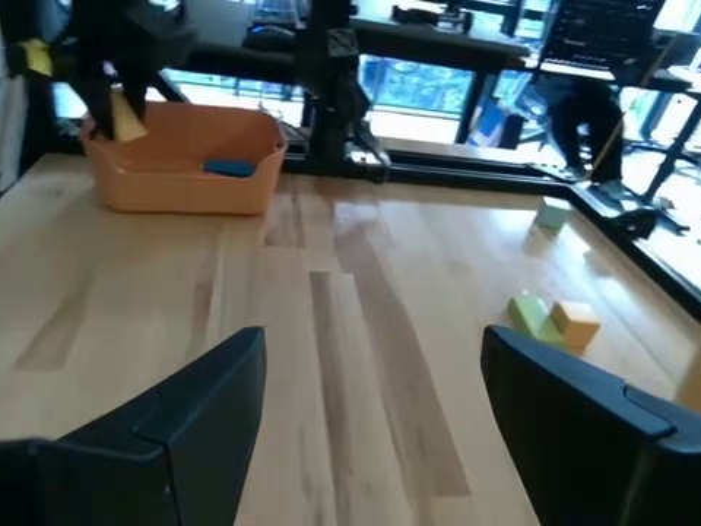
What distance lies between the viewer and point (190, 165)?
57.9 cm

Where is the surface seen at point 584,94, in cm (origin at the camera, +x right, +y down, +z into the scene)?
(133.7, -96.6, 274.8)

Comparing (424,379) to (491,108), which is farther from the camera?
(491,108)

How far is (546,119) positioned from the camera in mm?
2927

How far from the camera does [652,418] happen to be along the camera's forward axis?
2.54 inches

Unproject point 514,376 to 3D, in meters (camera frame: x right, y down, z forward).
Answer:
(0.031, 0.021, 0.091)

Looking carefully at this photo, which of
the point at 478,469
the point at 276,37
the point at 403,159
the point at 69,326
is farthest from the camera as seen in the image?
the point at 276,37

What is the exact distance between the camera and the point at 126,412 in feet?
0.214

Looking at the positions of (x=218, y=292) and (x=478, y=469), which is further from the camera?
(x=218, y=292)

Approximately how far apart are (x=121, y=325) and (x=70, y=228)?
154mm

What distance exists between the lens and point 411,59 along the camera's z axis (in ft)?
3.144

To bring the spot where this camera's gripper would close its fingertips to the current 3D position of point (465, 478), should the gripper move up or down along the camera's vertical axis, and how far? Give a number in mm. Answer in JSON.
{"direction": "down", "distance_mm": 119}

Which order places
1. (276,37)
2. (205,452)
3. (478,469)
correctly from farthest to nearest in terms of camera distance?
(276,37) → (478,469) → (205,452)

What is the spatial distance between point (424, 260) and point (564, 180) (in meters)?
0.350

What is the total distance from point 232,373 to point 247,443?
0.062 ft

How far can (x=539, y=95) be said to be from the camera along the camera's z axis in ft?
9.624

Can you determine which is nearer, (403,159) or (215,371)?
(215,371)

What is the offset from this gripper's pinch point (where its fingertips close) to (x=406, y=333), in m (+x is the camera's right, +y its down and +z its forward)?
(0.041, 0.042, 0.300)

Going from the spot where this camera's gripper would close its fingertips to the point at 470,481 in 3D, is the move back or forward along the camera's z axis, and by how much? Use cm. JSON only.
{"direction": "forward", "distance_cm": 19.4}

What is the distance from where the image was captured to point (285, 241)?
1.627ft

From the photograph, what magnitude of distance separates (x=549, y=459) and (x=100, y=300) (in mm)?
380

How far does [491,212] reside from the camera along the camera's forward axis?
2.089ft

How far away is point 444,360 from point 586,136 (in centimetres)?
294.9

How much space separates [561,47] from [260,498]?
2.362 metres

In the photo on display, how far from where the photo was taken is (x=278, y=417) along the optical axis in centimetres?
31.7

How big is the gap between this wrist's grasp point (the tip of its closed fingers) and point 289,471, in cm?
21.3

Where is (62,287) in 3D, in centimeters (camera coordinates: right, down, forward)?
(-23.8, 2.0, 38.1)
